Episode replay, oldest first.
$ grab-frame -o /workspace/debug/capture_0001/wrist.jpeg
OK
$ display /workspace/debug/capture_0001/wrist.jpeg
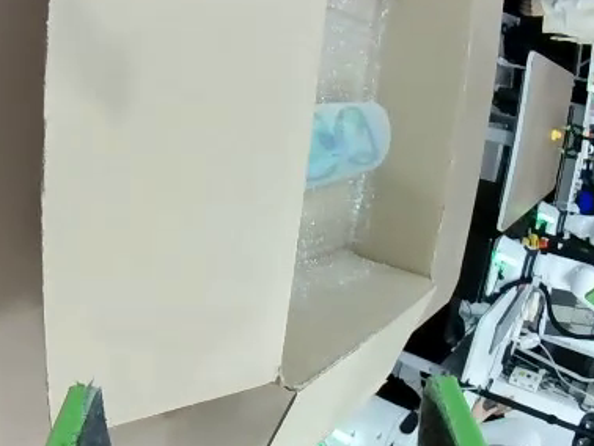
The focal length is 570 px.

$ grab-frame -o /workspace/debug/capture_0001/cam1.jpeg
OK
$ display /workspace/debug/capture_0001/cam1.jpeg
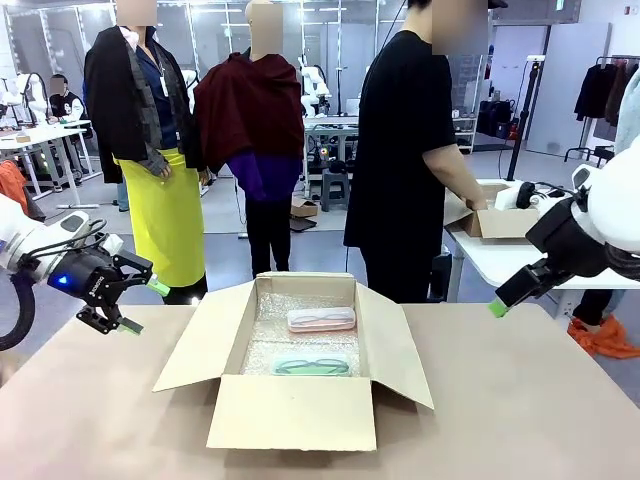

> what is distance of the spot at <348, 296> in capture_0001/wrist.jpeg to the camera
approx. 44.7 centimeters
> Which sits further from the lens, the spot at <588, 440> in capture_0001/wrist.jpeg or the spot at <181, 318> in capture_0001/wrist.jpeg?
the spot at <588, 440> in capture_0001/wrist.jpeg
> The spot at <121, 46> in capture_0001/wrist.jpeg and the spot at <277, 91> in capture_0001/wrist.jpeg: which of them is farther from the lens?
the spot at <277, 91> in capture_0001/wrist.jpeg
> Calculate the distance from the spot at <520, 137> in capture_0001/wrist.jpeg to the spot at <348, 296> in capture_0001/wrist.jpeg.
approx. 155.2 centimeters
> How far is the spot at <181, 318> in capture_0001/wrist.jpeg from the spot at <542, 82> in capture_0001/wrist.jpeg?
approx. 195.9 centimeters
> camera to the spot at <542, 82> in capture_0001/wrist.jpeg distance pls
approx. 188.3 centimeters
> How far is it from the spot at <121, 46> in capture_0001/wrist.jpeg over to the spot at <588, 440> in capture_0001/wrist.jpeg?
approx. 204.5 centimeters
